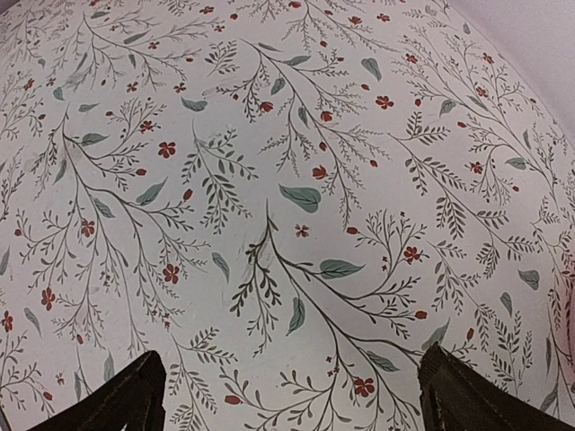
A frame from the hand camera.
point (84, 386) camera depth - 179 mm
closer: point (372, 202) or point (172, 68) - point (372, 202)
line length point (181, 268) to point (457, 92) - 315 mm
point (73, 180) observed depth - 231 mm
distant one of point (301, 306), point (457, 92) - point (457, 92)
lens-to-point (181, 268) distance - 213 mm
